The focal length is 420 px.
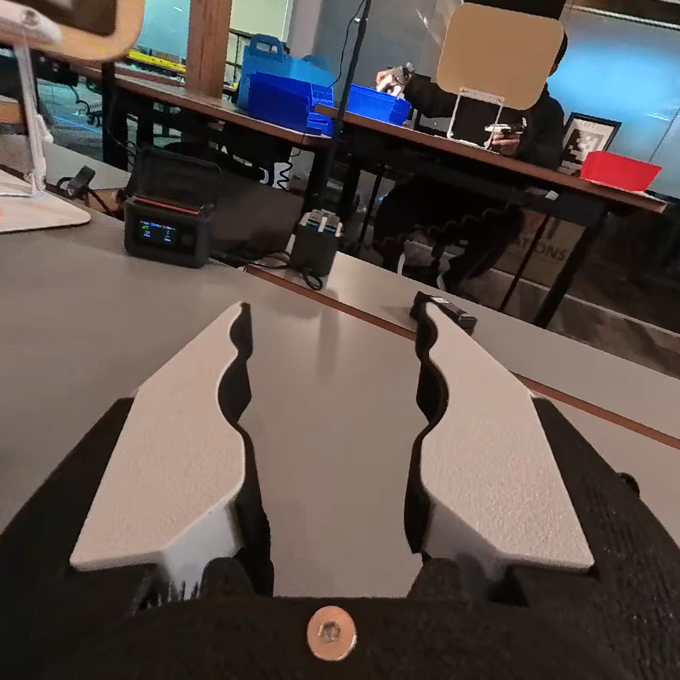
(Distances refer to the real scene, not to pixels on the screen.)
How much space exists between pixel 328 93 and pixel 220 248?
5.347ft

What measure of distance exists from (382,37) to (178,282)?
3.84 m

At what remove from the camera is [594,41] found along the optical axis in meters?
2.94

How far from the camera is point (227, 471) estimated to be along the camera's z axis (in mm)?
75

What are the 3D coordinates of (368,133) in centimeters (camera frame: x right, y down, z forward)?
(10.7, -77.3, 156.7)

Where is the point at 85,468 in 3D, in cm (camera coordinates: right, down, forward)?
(-4.6, 2.3, 7.6)

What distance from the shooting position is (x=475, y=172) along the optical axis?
152.0 centimetres

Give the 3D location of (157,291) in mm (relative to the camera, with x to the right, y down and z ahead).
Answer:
(-152, -41, 348)

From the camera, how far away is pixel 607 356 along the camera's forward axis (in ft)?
1.59

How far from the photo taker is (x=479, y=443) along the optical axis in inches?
3.20

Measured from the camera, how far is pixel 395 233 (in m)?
2.10

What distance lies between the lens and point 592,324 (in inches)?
121.10

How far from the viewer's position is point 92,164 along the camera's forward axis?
638 mm

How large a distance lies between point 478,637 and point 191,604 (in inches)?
1.39

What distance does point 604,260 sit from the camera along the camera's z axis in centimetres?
341.6
